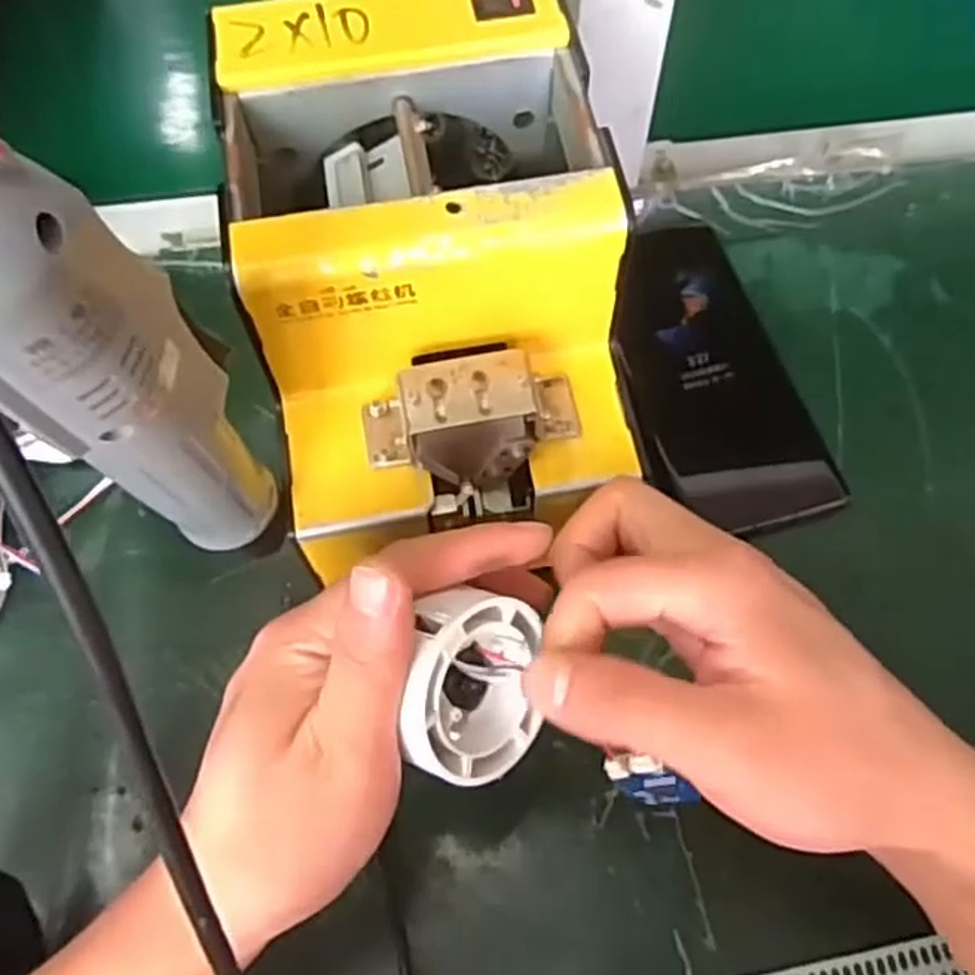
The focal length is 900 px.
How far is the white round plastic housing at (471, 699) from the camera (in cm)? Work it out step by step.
Opposite edges: (469, 586), (469, 788)
Actual span parallel to the image plane ≈ 6.0 cm
Span in the image = 788 - 586 = 202 px
Distance from the camera = focal length × actual span / span in the image = 900 × 6.0 / 202 = 26.7 cm
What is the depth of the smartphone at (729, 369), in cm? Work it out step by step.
Opposite edges: (634, 231), (786, 523)
Actual span parallel to the image plane ≈ 15.4 cm
Span in the image = √((786 - 634)² + (523 - 231)²) = 329 px
Distance from the camera = focal length × actual span / span in the image = 900 × 15.4 / 329 = 42.1 cm
